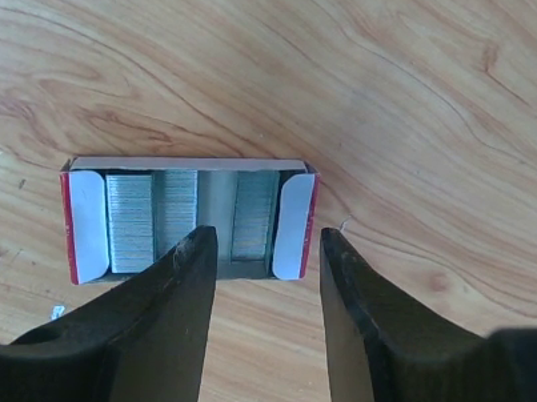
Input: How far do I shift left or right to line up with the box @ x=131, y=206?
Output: Left 38 millimeters
